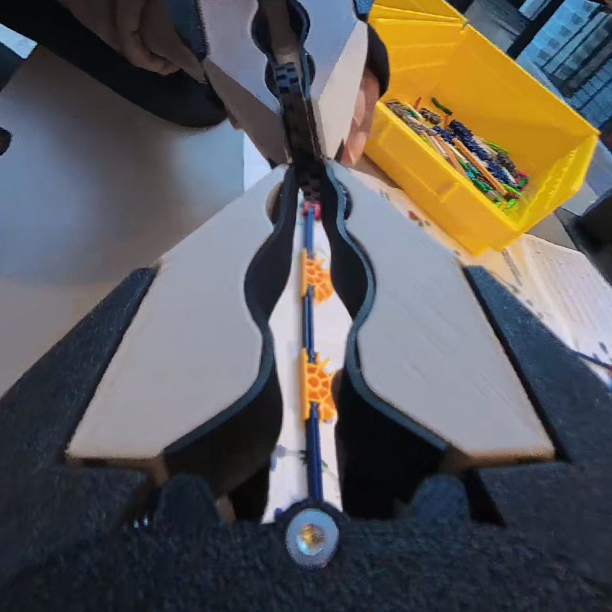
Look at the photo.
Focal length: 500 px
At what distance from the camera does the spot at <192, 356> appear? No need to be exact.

About 0.08 m.

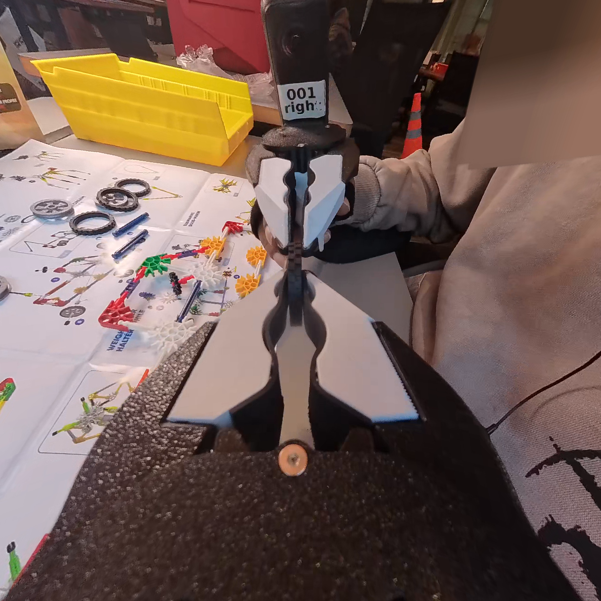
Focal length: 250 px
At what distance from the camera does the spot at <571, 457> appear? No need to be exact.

About 0.14 m.

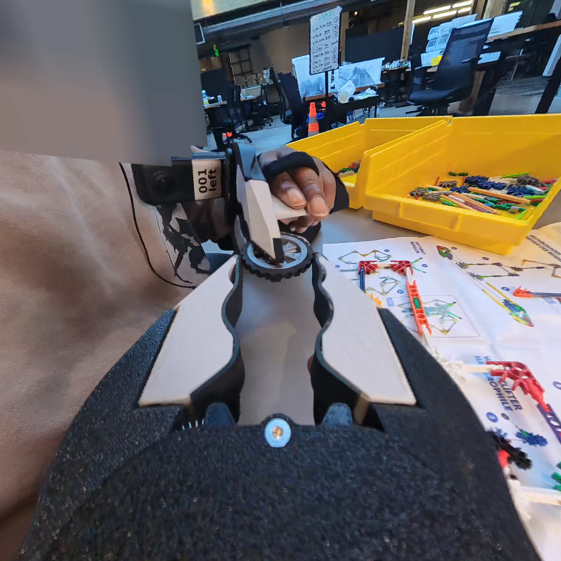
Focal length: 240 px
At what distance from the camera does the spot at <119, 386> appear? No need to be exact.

About 0.06 m.

